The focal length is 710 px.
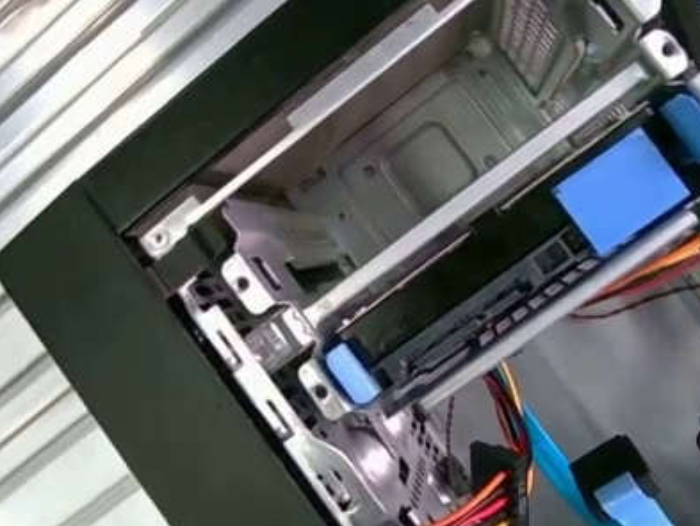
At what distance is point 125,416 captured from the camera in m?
0.182

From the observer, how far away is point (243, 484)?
177mm

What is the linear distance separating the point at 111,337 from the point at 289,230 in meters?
0.092

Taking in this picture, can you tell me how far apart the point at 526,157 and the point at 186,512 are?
126 millimetres

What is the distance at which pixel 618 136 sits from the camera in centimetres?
17.6

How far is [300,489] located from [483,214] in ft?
0.278

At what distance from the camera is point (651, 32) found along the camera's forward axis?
17.2 centimetres

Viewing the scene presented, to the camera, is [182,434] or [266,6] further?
[266,6]

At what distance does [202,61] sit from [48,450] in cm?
22.3

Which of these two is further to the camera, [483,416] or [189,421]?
[483,416]

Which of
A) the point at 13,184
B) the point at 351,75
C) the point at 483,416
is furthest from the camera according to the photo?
the point at 13,184

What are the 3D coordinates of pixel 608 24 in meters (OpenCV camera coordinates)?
(0.069, -0.064, 0.191)

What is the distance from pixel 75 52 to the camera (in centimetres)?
36.7

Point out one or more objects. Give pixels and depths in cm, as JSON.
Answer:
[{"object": "disk", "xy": [519, 304], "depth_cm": 18.7}]

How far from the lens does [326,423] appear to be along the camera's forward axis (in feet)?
0.639

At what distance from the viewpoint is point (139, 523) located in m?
0.371

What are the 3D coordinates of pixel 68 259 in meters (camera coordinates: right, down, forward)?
(-0.073, -0.001, 0.182)

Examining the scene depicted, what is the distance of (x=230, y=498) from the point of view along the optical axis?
178 millimetres
